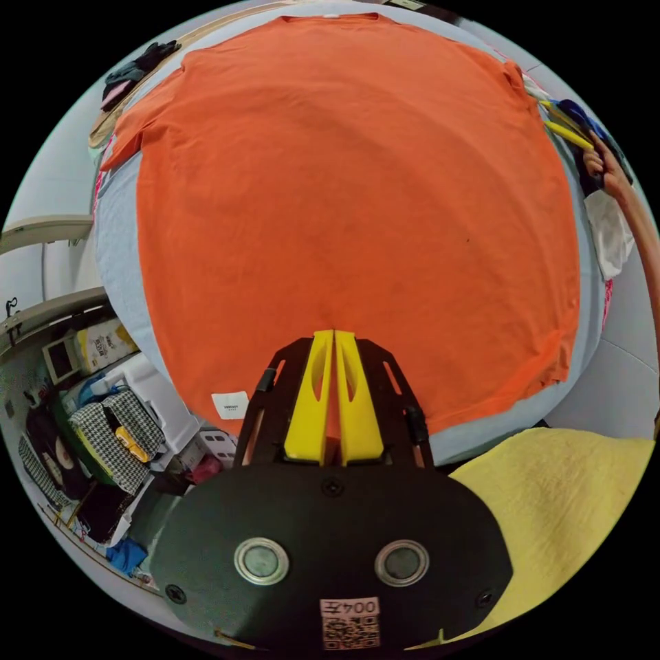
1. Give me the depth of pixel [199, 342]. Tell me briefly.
Roughly 9.9 inches.
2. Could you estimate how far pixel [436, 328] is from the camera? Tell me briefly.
I'd estimate 9.4 inches.
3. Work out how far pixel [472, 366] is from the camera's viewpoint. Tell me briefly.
10.2 inches, roughly.
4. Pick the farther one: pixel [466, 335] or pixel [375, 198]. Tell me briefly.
Pixel [466, 335] is deeper.
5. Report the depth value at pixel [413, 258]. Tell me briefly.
8.4 inches or so.
